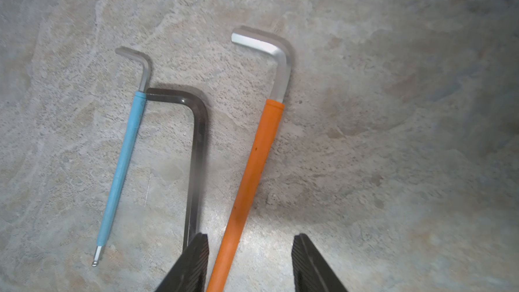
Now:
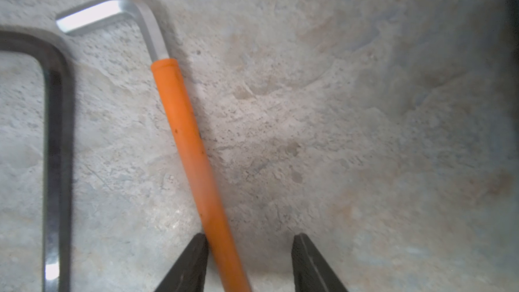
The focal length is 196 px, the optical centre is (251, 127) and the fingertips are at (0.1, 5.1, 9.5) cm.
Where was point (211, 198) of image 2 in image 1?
[304, 215]
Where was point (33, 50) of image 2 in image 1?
[182, 100]
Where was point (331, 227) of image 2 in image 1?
[410, 249]
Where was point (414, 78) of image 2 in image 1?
[496, 125]
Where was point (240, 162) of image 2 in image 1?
[330, 187]
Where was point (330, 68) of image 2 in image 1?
[412, 115]
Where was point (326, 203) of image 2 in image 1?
[405, 228]
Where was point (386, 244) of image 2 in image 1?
[465, 271]
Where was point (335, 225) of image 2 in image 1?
[414, 248]
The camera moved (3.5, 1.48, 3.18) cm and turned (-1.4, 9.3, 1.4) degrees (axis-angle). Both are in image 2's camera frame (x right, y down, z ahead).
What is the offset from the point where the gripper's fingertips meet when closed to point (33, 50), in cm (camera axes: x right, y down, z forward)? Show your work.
Match in image 1: (182, 100)
Lens distortion: small
Corrected for the turn = (182, 100) rotated by (1.4, -9.3, -1.4) degrees = (143, 95)
Parallax in x = 143 - 33 = 110 px
Pixels from centre = 143 - 251 = -108 px
Depth = (focal length · move right - pixels from centre · move ahead) / parallax = (196 · 3.5 - (-108) · 3.18) / 110 = (686 - (-343.44)) / 110 = 1029.44 / 110 = 9.4 cm
Right of the camera ≈ -10.4 cm
Down from the camera ≈ -3.5 cm
From the fingertips = (right, down, depth) - fingertips = (-10.4, -3.5, 9.4) - (0.1, 5.1, 9.5) = (-10.5, -8.6, -0.1) cm
If I closed now, would that point be between the fingertips? no
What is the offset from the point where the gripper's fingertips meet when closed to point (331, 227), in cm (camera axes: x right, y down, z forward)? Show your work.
Match in image 1: (410, 249)
Lens distortion: small
Corrected for the turn = (410, 249) rotated by (1.4, -9.3, -1.4) degrees = (364, 227)
Parallax in x = 364 - 331 = 33 px
Pixels from centre = 364 - 251 = 113 px
Depth = (focal length · move right - pixels from centre · move ahead) / parallax = (196 · 3.5 - 113 · 3.18) / 33 = (686 - 359.34) / 33 = 326.66 / 33 = 9.9 cm
Right of the camera ≈ 4.1 cm
Down from the camera ≈ 4.7 cm
From the fingertips = (right, down, depth) - fingertips = (4.1, 4.7, 9.9) - (0.1, 5.1, 9.5) = (4.0, -0.4, 0.4) cm
If I closed now, would that point be between the fingertips? maybe
